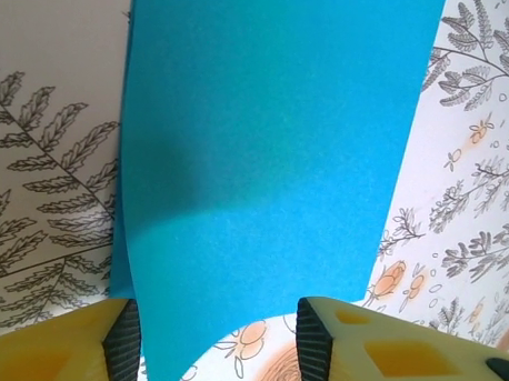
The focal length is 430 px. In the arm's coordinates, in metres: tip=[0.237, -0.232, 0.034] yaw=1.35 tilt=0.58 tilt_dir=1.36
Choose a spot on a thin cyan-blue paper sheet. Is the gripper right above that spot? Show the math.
Thin cyan-blue paper sheet: at (287, 7)
Where the gripper would land: (171, 262)
Offset right in the picture ≈ 0.033 m
Offset up in the picture ≈ 0.060 m
Picture right, in the arm's axes = (cos(yaw), sin(yaw)) = (cos(1.35), sin(1.35)) = (0.219, 0.976)
Picture up, in the arm's axes = (-sin(yaw), cos(yaw)) = (-0.976, 0.219)
Move = offset right * picture right + offset up * picture up = 0.033 * (0.219, 0.976) + 0.060 * (-0.976, 0.219) = (-0.051, 0.045) m
New position = tip + move = (0.237, -0.232) + (-0.051, 0.045) = (0.186, -0.187) m
Length of the move = sqrt((-0.051)^2 + 0.045^2) = 0.068 m
Lined up (within 0.02 m)? 0.068 >= 0.02, so no
